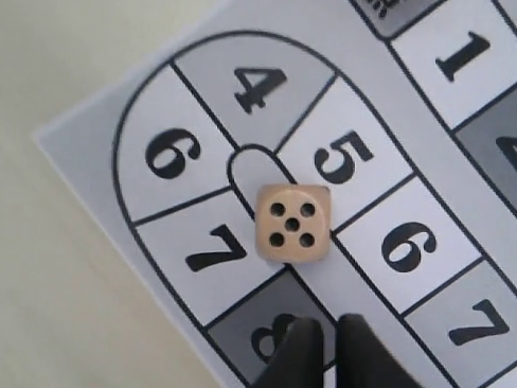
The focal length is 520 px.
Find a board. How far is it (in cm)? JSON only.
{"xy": [473, 137], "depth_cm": 22.2}
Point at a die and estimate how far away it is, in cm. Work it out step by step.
Position in the image: (291, 212)
Endpoints: (293, 184), (293, 262)
Size in the image = 262 − 184 = 78 px
Physical size ≈ 2.9 cm
Depth = focal length × physical size ÷ size in the image = 520 × 2.9 ÷ 78 = 19.3 cm
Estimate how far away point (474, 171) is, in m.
0.223
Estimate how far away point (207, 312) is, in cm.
22.7
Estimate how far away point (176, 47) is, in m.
0.222
